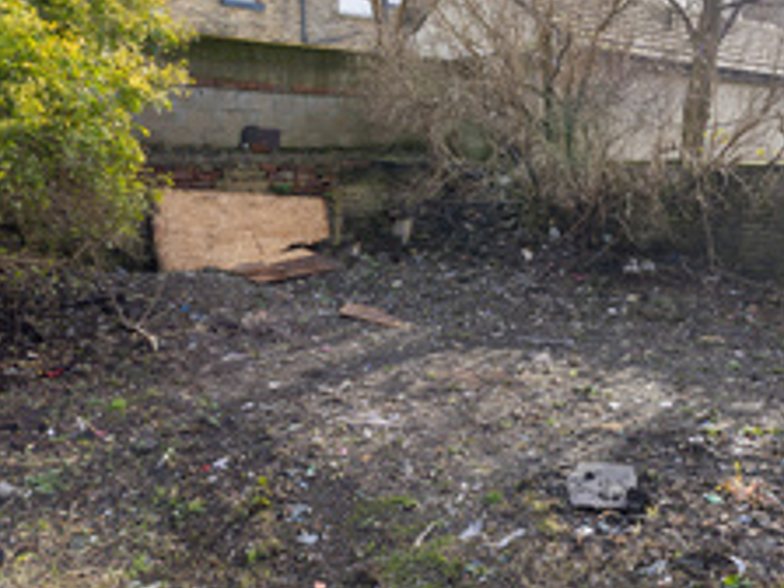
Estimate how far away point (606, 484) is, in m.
2.857
